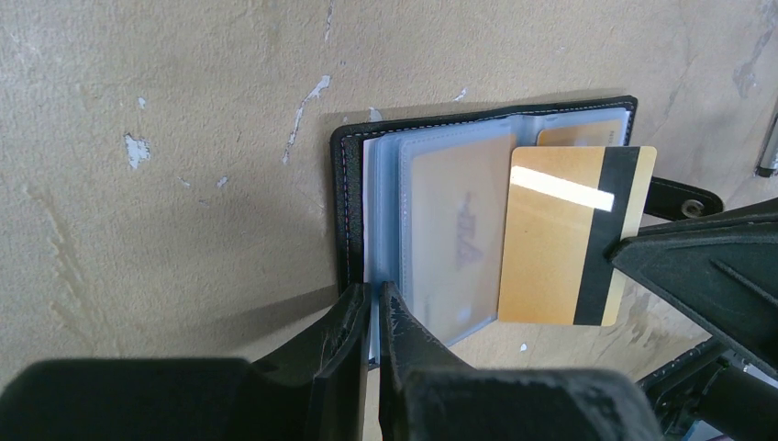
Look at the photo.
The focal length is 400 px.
Q1. How far must you still advance to be level with the gold credit card at [579, 186], in inches?
A1. The gold credit card at [579, 186]: 1.5 inches.

Q2. find the forward offset of the thin credit card at [458, 197] from the fingertips along the tool axis
In inches, please.
A2. 1.1 inches forward.

Q3. The gripper needs to line up with the gold credit card at [579, 186]; what side-to-side move does that take, in inches?
A3. 3.2 inches right, roughly.

Q4. Tell me whether the thin credit card at [458, 197] sits left of the fingers. Write 1 for yes and 0 for no.
A4. 0

